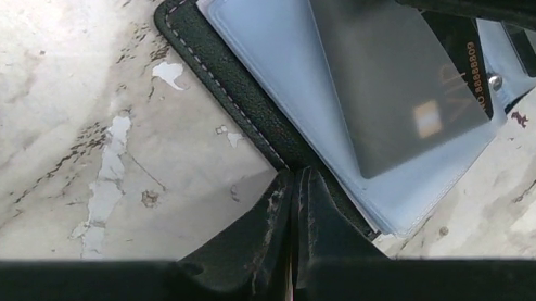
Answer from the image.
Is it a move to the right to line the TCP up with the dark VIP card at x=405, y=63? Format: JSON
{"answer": true}
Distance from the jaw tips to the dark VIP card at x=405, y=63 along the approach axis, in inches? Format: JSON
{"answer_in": 1.0}
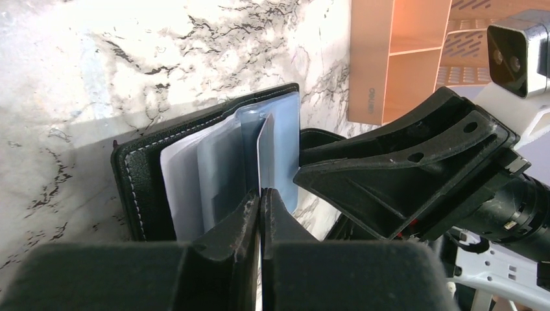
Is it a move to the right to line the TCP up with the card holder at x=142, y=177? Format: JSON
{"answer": false}
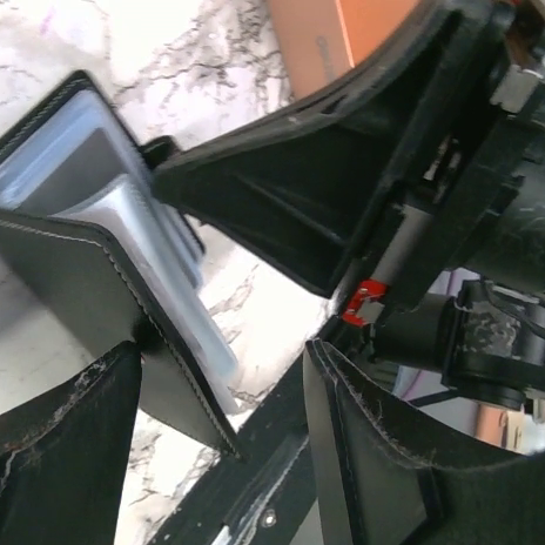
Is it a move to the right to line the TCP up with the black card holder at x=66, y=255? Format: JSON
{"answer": false}
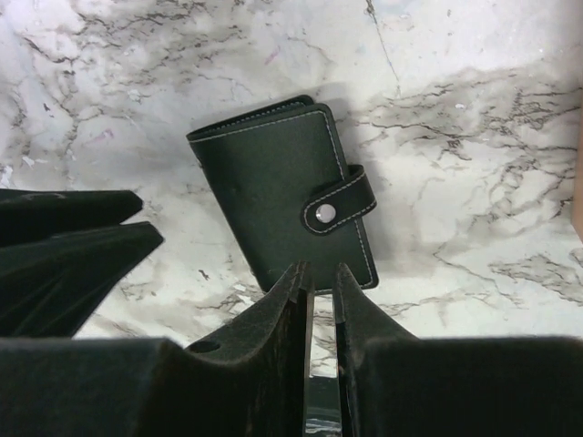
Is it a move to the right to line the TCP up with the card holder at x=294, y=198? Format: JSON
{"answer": false}
